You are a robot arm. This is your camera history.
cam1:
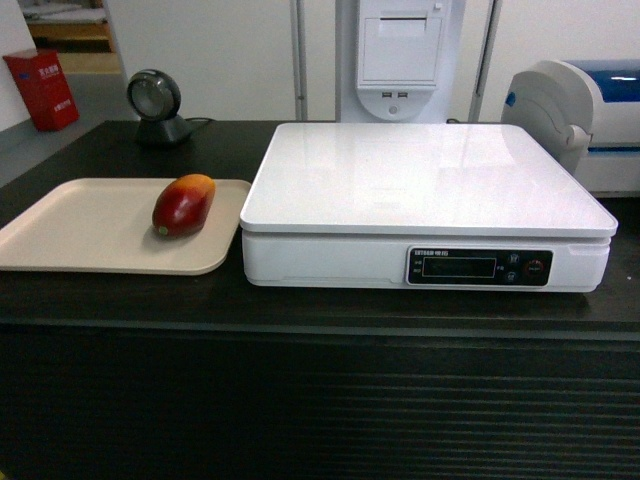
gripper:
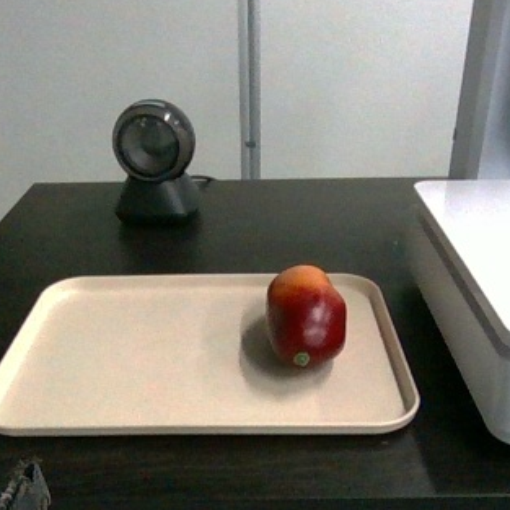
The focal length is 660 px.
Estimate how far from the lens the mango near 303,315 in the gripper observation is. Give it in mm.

roughly 466mm

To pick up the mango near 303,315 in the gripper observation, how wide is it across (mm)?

roughly 59mm

